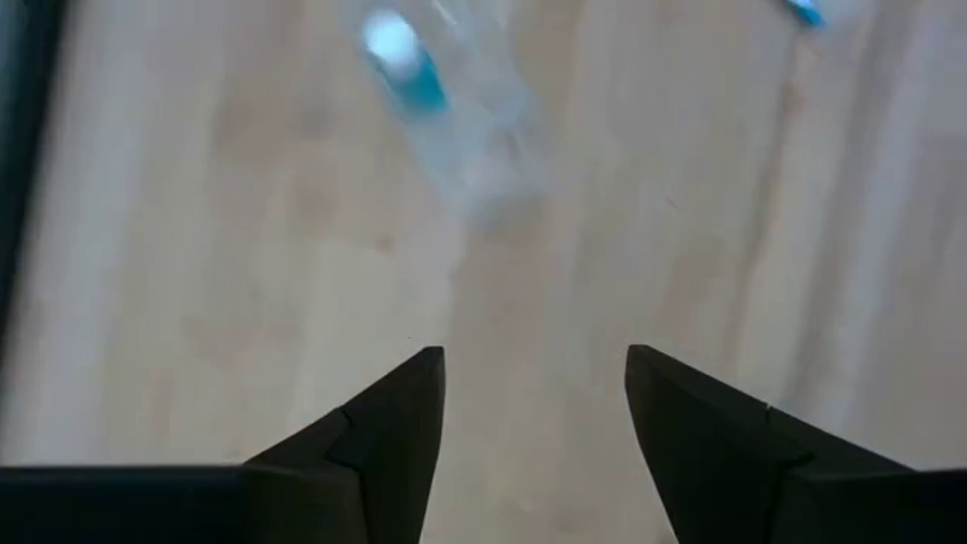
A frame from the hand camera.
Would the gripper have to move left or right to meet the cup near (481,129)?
Left.
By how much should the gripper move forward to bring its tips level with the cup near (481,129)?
242 mm.
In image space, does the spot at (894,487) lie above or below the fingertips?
Below.
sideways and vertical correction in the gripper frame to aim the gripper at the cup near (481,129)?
15 mm to the left and 37 mm up.
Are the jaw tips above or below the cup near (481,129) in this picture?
Below.
